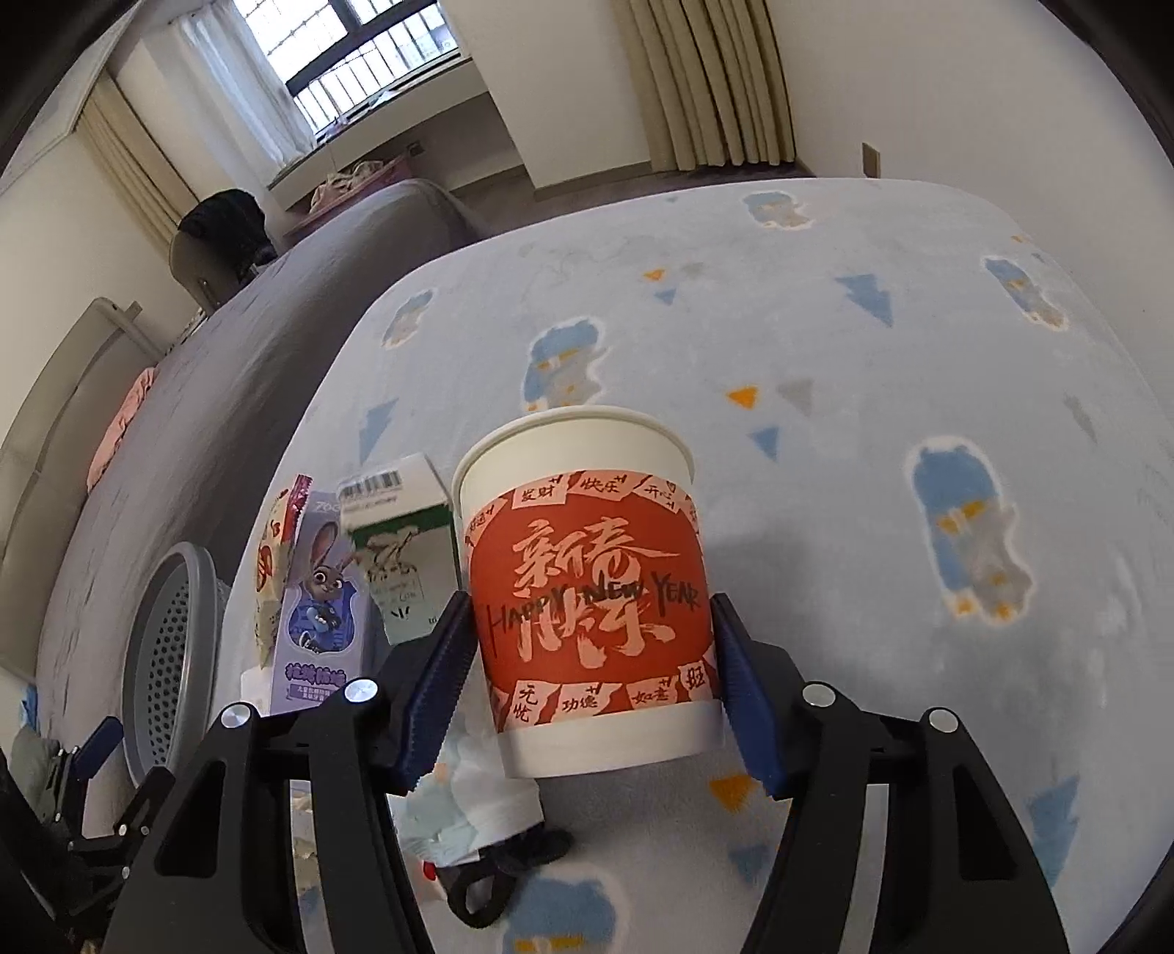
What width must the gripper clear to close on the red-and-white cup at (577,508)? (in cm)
about 5.4 centimeters
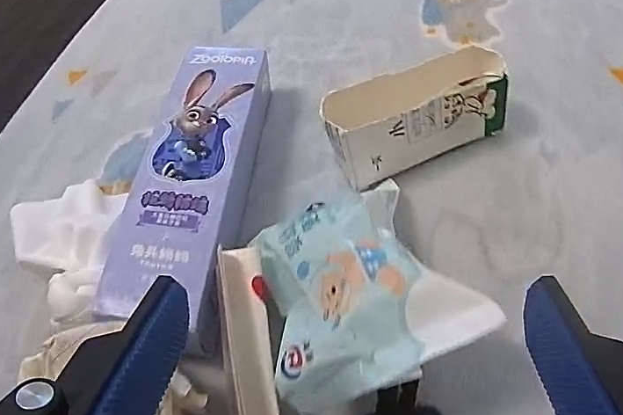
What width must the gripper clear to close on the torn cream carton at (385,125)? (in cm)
about 4.2 centimeters
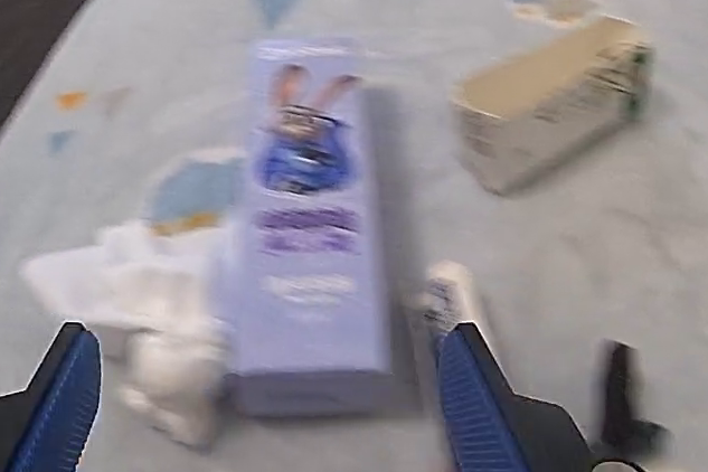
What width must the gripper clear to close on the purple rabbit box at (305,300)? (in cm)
about 4.4 centimeters
